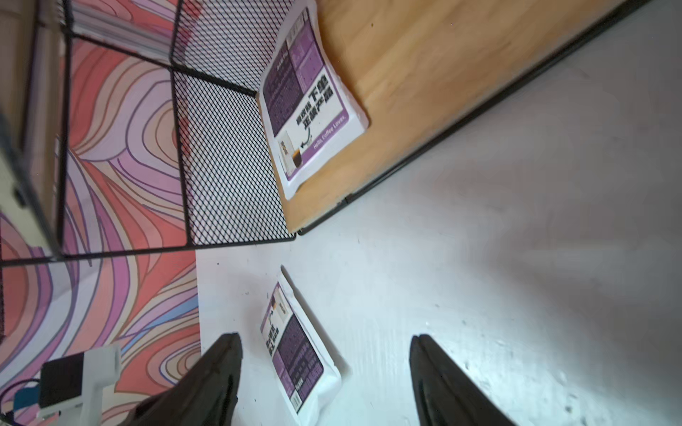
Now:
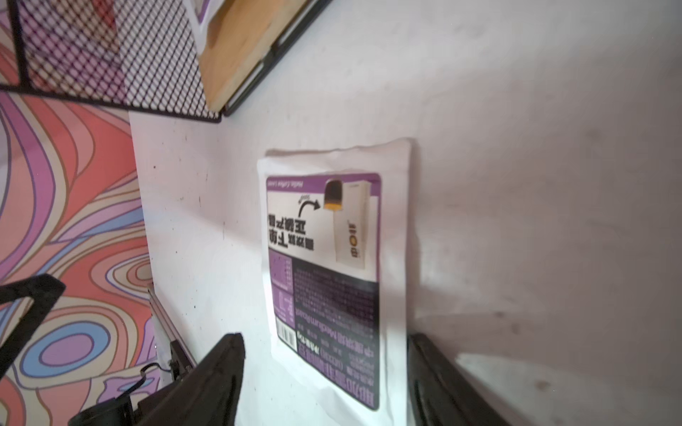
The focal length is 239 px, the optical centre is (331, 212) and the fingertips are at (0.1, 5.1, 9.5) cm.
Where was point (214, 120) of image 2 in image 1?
[290, 237]
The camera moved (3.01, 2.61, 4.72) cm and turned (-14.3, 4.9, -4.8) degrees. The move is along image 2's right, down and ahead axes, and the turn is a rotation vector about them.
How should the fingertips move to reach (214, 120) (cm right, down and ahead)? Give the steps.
Match in image 1: (290, 237)
Lens distortion: small
Without the rotation = (290, 237) rotated by (14.3, -4.9, 4.8) degrees = (269, 172)
Disparity in x = 269 - 214 = 55 px
Pixels from centre = 269 - 331 = -62 px
Depth = (focal length × move right - pixels from centre × move ahead) / disparity = (239 × 3.01 - (-62) × 4.72) / 55 = (719.39 - (-292.64)) / 55 = 1012.03 / 55 = 18.4 cm
Right of the camera ≈ -9.0 cm
Down from the camera ≈ -6.7 cm
From the fingertips = (right, down, depth) - fingertips = (-9.0, -6.7, 18.4) - (0.1, 5.1, 9.5) = (-9.1, -11.8, 8.9) cm
Is that point where the fingertips would close? no
